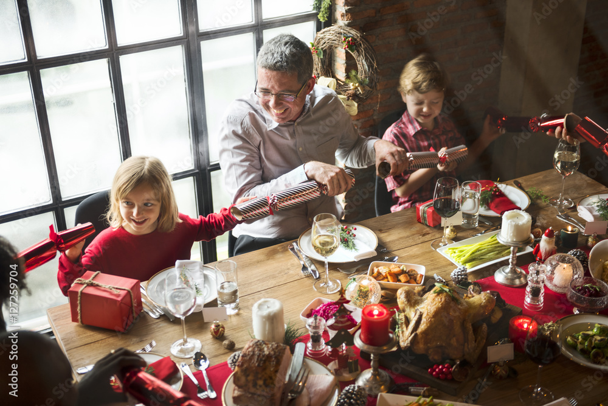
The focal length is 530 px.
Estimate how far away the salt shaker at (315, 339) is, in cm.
155.8
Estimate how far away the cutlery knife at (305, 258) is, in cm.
198.4
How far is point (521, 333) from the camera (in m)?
1.561
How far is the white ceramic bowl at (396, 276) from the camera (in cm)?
187.6
